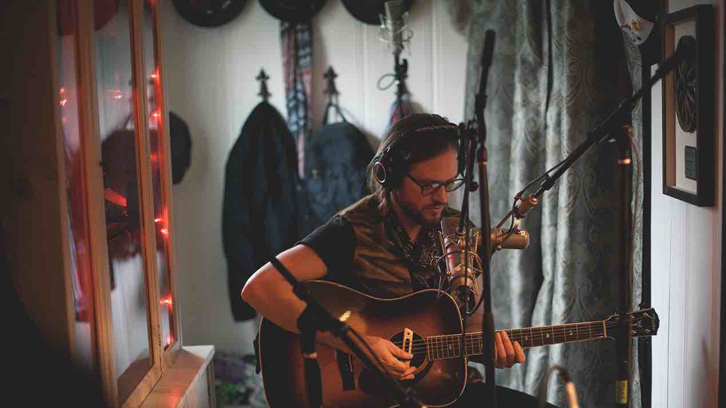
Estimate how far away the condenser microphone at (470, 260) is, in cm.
189.9
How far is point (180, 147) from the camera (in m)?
3.77
